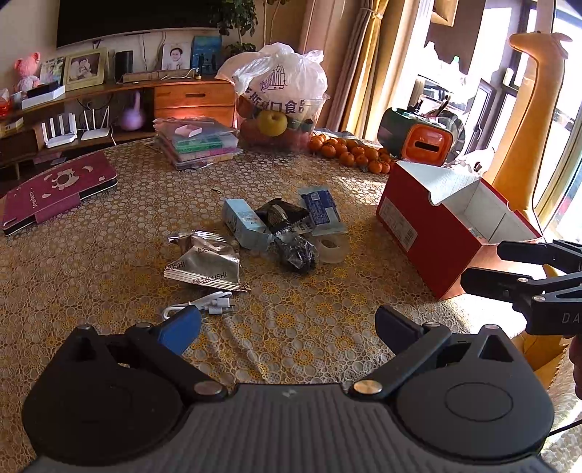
Prompt: depth check: pixel (116, 40) vs pixel (154, 346), which is farther
Response: Pixel (116, 40) is further away.

Prompt: Which one is farther, camera-wise: pixel (120, 212) or pixel (274, 366)?
Response: That would be pixel (120, 212).

Prompt: Pixel (387, 84) — depth in meters? Roughly is fine.
Response: 1.42 metres, roughly.

Prompt: Nearer to camera: pixel (82, 111), or pixel (483, 311)?
Response: Pixel (483, 311) is closer.

